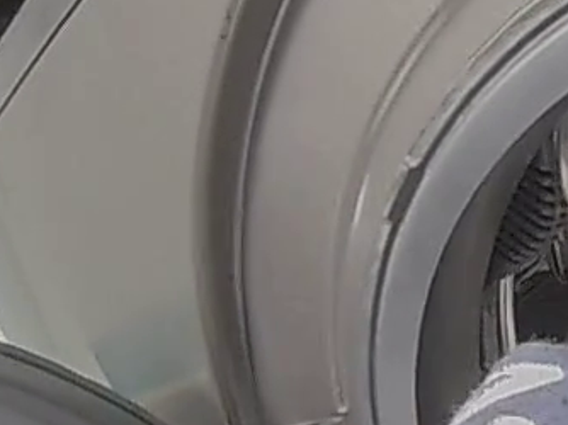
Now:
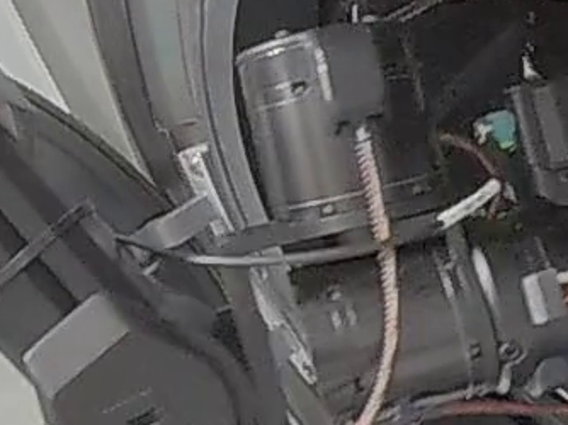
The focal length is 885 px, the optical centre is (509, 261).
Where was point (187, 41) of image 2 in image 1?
[337, 315]
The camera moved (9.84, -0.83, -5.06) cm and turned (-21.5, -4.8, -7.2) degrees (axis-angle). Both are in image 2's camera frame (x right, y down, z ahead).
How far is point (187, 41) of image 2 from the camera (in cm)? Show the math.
Same point in image 1: (337, 315)
Lens distortion: too large to triangulate
Depth by eye ~ 32.9 cm
